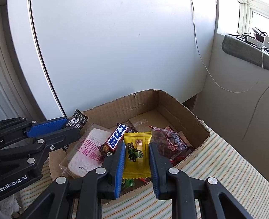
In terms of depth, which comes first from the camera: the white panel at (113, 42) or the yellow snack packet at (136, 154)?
yellow snack packet
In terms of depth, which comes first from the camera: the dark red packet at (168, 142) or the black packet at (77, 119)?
black packet
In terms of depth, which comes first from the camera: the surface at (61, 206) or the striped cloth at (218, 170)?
surface at (61, 206)
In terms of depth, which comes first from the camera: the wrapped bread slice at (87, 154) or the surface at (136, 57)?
wrapped bread slice at (87, 154)
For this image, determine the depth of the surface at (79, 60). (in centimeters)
22.1
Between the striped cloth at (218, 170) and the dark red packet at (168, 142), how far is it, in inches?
5.1
